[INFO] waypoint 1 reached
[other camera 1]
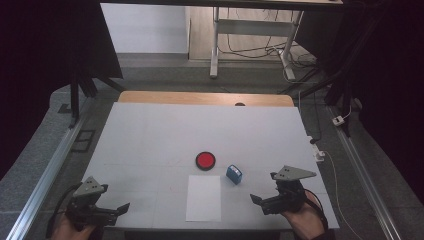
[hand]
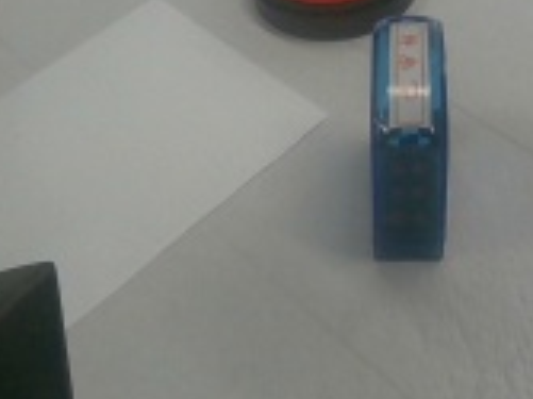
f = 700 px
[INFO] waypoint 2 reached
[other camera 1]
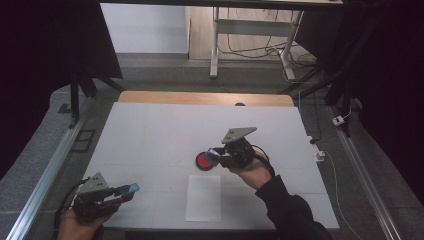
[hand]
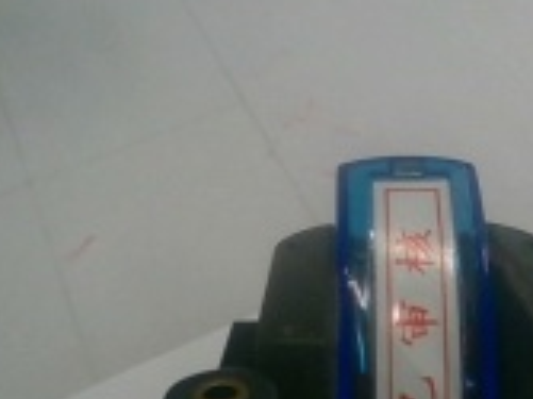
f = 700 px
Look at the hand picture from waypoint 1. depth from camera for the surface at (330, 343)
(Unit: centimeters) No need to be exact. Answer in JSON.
{"answer_cm": 20}
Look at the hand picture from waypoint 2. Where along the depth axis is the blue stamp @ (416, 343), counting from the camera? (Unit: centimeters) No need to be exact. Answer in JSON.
{"answer_cm": 9}
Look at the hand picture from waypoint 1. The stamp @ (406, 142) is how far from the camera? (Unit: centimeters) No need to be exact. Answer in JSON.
{"answer_cm": 17}
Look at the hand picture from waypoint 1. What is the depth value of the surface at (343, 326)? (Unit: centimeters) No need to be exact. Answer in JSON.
{"answer_cm": 20}
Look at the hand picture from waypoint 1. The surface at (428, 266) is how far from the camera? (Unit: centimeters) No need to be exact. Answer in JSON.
{"answer_cm": 21}
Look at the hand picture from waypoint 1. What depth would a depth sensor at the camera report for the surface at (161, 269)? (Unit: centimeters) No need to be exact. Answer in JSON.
{"answer_cm": 23}
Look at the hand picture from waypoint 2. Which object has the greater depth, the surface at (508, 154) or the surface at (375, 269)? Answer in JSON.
{"answer": "surface at (508, 154)"}
